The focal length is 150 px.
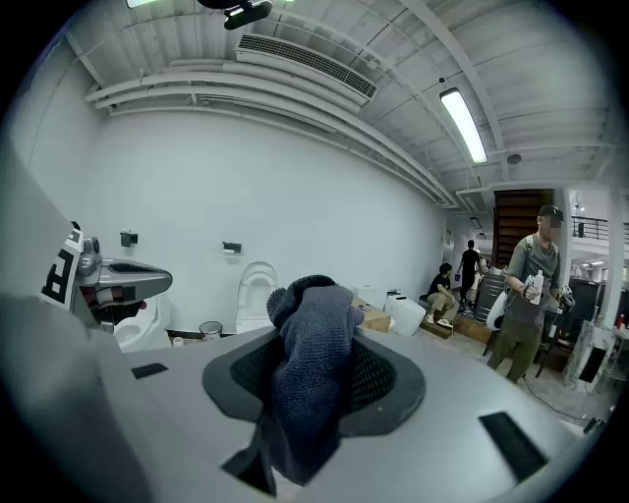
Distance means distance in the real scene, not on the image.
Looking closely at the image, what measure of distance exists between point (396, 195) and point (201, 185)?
8.791 ft

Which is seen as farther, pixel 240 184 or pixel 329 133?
pixel 329 133

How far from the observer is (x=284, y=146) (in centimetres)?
142.3

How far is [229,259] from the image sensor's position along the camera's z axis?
4.374 ft

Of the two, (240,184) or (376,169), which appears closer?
(240,184)

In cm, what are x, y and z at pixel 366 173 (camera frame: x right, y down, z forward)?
(72.0, -113.4, 190.4)

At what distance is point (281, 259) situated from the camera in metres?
1.547

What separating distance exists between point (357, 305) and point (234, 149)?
6.578 ft

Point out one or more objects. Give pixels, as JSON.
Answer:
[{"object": "dark blue knitted cloth", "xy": [313, 344]}]

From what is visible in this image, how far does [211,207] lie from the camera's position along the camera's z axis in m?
1.214

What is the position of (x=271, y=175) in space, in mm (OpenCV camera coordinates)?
(-455, -811, 1413)

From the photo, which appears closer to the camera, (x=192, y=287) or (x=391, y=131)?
(x=192, y=287)

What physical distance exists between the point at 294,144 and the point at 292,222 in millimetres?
911

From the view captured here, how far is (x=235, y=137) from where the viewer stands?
3.930 feet

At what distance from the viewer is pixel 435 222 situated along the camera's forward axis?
2887 millimetres

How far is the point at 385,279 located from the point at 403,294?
70.4 cm

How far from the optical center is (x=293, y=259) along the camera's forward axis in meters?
1.598

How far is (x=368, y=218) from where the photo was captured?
198.1 cm
